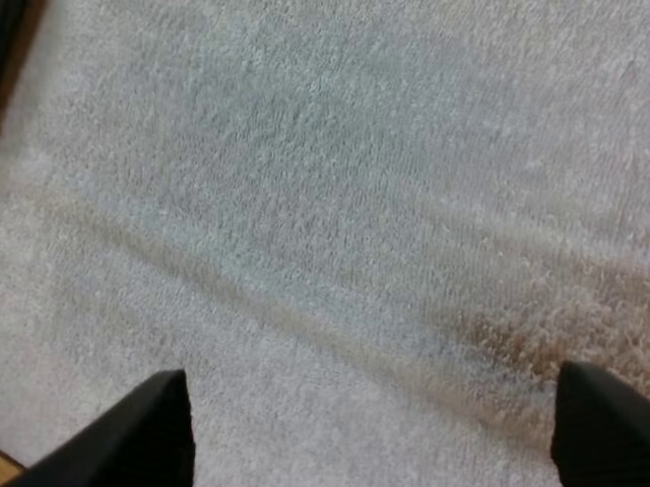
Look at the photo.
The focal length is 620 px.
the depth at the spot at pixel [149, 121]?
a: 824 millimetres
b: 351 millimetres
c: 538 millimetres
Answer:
b
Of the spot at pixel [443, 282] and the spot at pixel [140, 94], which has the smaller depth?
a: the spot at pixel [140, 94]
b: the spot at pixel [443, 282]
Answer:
b
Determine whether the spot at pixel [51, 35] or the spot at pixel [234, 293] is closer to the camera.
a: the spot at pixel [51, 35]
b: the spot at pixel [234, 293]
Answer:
b
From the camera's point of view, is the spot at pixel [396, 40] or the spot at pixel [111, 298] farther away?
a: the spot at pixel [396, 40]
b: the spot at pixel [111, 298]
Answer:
b
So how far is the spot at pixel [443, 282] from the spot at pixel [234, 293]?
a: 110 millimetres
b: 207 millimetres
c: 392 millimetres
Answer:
a
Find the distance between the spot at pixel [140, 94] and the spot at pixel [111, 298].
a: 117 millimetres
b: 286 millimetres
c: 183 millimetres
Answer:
a
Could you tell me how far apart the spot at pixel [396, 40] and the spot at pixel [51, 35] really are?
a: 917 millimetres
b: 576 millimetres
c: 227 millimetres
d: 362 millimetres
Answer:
c
